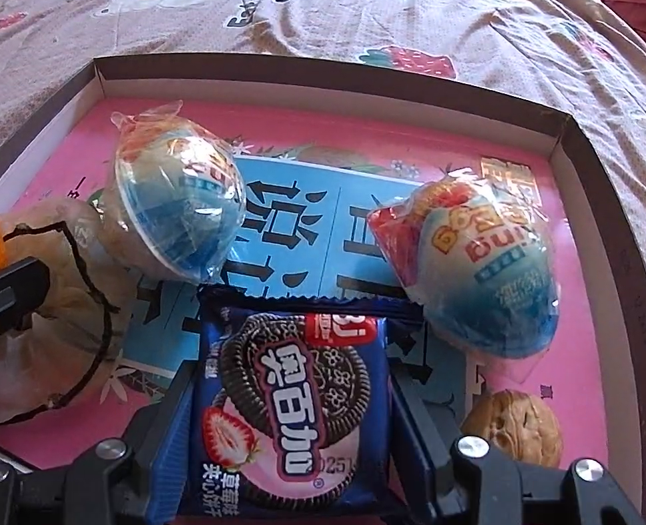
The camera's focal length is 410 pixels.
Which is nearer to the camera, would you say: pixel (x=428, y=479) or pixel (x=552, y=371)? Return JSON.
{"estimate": "pixel (x=428, y=479)"}
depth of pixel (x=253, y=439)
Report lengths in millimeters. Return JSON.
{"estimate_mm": 93}
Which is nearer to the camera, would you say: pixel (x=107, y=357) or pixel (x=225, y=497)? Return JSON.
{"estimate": "pixel (x=225, y=497)"}
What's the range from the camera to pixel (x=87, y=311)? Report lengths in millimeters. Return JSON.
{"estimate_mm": 120}
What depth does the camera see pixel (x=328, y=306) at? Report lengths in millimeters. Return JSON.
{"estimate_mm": 111}
